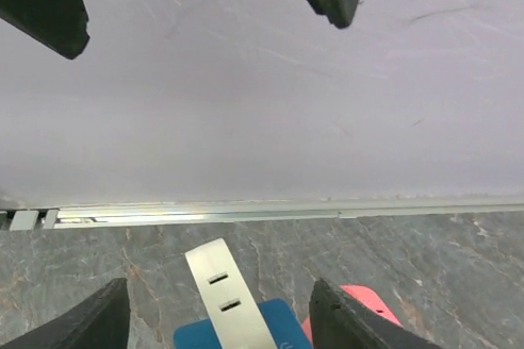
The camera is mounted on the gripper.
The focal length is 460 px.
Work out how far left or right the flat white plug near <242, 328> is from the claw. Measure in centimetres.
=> My estimate is 0.7 centimetres to the right.
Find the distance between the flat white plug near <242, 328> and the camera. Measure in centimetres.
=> The depth is 15.1 centimetres.
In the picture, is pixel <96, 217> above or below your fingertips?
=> Pixel <96, 217> appears above the fingertips in the picture.
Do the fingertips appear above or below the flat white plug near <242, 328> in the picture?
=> The fingertips appear above the flat white plug near <242, 328> in the picture.
